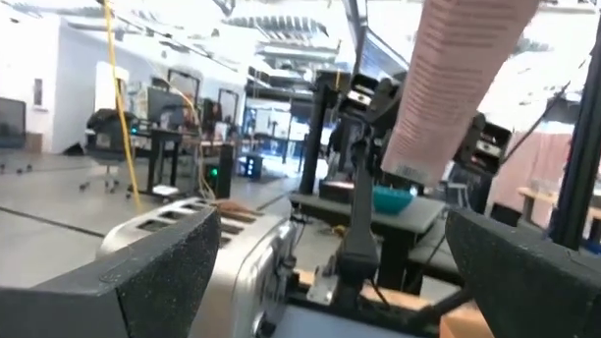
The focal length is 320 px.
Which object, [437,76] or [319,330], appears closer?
[437,76]

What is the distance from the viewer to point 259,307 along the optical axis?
0.455 meters

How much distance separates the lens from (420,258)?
0.894 m

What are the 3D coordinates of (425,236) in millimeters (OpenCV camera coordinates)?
(403, 217, 1012)

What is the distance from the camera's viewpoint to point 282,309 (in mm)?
598

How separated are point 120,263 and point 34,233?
361.1cm

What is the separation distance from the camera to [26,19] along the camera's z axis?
16.507 feet

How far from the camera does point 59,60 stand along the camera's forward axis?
5.265 meters

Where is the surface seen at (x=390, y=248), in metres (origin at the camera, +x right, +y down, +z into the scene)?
(0.265, 0.233, 0.931)

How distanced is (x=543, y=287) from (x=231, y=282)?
1.274 ft

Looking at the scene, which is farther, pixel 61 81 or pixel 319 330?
pixel 61 81

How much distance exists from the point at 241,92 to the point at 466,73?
223.19 inches

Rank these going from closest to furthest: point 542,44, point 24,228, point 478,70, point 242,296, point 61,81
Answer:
point 478,70, point 242,296, point 24,228, point 542,44, point 61,81

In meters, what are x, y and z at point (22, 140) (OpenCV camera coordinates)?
(-4.412, -0.458, 5.067)

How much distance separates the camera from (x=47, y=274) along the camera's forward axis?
2231 mm

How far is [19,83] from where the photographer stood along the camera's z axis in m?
5.084

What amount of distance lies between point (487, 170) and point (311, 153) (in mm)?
770

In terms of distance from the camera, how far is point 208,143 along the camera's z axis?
4786 mm

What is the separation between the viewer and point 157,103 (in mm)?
4336

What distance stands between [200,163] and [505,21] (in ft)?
14.796

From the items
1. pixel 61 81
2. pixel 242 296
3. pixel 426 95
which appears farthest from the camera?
pixel 61 81

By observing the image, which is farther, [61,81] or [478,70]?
[61,81]

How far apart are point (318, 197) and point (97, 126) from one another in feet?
14.116
